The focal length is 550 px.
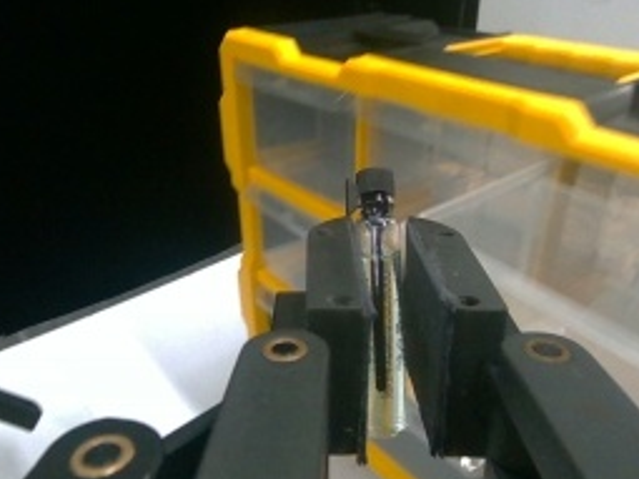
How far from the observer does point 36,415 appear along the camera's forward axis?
40.8 cm

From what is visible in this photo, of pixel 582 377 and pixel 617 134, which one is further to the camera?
pixel 617 134

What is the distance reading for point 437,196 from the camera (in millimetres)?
283

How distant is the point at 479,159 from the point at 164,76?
1093 millimetres

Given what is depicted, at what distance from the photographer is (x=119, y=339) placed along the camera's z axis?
57.3 centimetres

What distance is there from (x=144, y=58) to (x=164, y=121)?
0.472ft

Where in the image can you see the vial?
(379, 314)

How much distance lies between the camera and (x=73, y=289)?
1262mm

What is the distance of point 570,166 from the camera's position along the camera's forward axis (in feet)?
0.697

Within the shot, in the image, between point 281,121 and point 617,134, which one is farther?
point 281,121

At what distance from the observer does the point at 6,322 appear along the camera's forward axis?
3.896ft

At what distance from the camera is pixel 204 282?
2.169ft

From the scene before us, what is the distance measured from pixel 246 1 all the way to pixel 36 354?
3.243 feet

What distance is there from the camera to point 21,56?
3.335 ft

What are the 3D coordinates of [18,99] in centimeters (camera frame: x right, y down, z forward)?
(-56.9, -26.6, 103.7)

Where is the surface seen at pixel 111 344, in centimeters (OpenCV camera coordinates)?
(-21.4, 10.9, 56.5)

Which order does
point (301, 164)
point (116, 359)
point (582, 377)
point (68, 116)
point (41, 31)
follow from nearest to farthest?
1. point (582, 377)
2. point (301, 164)
3. point (116, 359)
4. point (41, 31)
5. point (68, 116)

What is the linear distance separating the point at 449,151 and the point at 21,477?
1.355 ft
